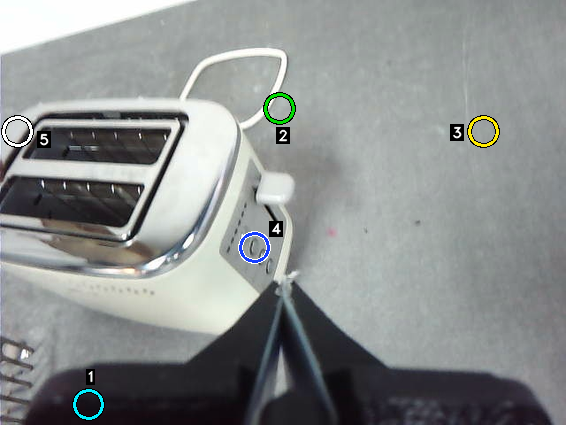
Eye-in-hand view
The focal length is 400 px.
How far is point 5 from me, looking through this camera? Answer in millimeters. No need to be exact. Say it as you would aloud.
three hundred fifty-seven millimetres
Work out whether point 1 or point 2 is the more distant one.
point 2
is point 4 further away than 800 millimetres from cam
no
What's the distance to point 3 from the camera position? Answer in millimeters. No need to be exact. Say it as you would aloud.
four hundred thirty-seven millimetres
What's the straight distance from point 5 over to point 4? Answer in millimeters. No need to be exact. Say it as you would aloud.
two hundred forty millimetres
